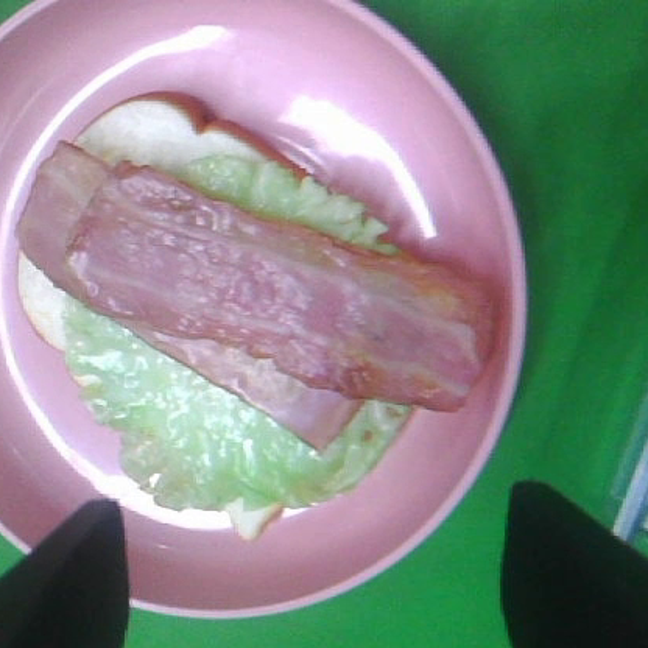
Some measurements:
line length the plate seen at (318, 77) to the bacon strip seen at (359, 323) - 7.9 centimeters.
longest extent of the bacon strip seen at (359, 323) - 13.3 centimeters.
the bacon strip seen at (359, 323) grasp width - 4.2 centimeters.
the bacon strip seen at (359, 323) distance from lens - 23.8 centimeters.
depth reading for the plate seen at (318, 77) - 24.6 centimeters.
